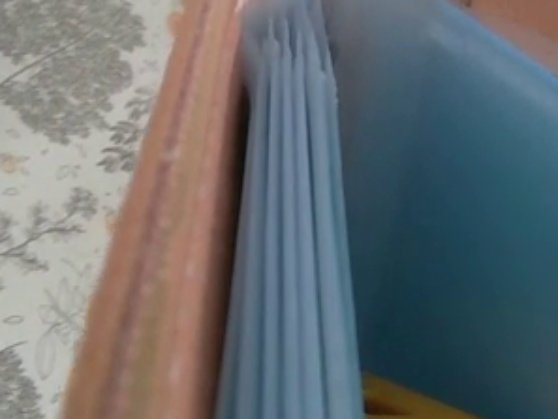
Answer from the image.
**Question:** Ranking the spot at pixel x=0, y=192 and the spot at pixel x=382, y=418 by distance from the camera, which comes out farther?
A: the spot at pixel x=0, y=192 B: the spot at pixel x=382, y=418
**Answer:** A: the spot at pixel x=0, y=192

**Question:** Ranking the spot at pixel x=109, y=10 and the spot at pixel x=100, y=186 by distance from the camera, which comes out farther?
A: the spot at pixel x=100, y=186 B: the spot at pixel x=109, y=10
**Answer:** B: the spot at pixel x=109, y=10

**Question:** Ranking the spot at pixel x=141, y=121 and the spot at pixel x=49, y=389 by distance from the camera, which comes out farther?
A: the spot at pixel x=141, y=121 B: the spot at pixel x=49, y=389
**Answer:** A: the spot at pixel x=141, y=121

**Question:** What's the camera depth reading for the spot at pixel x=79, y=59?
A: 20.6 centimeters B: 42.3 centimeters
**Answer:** B: 42.3 centimeters

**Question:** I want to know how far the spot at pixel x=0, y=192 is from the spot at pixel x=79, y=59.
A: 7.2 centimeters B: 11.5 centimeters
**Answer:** B: 11.5 centimeters

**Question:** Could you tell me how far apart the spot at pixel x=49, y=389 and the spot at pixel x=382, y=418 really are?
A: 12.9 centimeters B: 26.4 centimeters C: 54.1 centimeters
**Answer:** B: 26.4 centimeters

